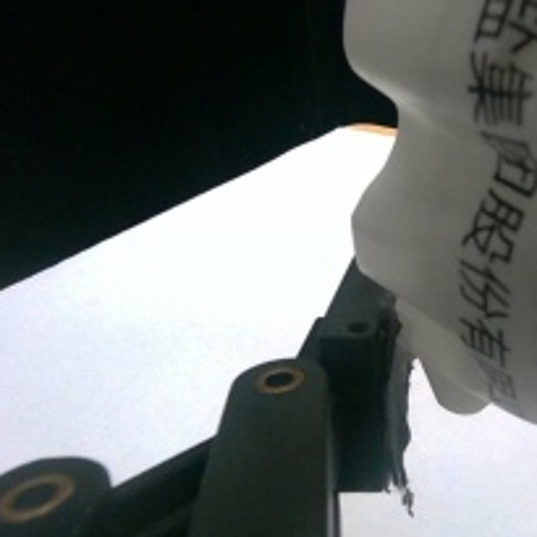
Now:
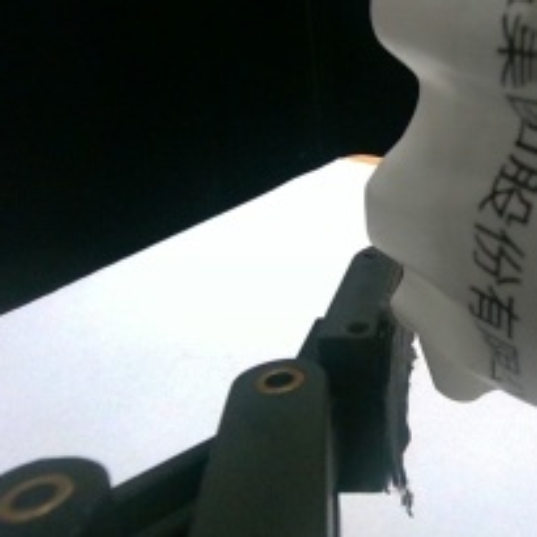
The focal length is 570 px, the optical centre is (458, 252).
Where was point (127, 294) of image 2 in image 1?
[123, 272]
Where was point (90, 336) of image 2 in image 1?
[86, 317]
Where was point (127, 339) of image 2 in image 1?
[124, 319]
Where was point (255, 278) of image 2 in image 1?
[255, 254]
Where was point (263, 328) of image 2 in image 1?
[268, 305]
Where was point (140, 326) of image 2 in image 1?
[137, 305]
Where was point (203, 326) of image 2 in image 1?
[202, 304]
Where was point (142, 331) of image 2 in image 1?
[140, 311]
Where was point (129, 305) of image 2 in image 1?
[126, 283]
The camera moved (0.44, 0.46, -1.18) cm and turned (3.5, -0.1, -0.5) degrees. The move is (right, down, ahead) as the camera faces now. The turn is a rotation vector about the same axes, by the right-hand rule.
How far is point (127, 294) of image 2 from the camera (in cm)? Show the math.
Match in image 1: (123, 272)
Lens distortion: small
With the camera's turn undone = (123, 272) rotated by (-3.5, 0.1, 0.5) degrees = (123, 304)
Parallax in y = 304 - 294 = 10 px
Pixels from centre = 304 - 252 = 52 px
Depth = (focal length · move down - pixels from centre · move ahead) / parallax = (570 · 0.46 - 52 · (-1.18)) / 10 = (262.2 - (-61.36)) / 10 = 323.56 / 10 = 32.4 cm
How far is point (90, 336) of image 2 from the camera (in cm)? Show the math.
Match in image 1: (86, 317)
Lens distortion: small
With the camera's turn undone = (86, 317) rotated by (-3.5, 0.1, 0.5) degrees = (83, 349)
Parallax in y = 349 - 336 = 13 px
Pixels from centre = 349 - 252 = 97 px
Depth = (focal length · move down - pixels from centre · move ahead) / parallax = (570 · 0.46 - 97 · (-1.18)) / 13 = (262.2 - (-114.46)) / 13 = 376.66 / 13 = 29.0 cm
